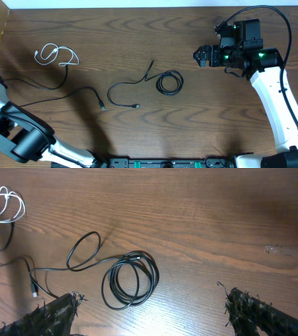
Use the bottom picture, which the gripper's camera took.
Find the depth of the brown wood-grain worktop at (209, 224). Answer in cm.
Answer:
Estimated at 29.4 centimeters.
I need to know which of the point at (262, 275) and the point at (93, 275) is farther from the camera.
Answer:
My answer is the point at (93, 275).
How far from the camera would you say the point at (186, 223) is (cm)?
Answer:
It's roughly 30.9 centimeters from the lens.
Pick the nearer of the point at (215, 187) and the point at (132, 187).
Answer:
The point at (215, 187), I think.
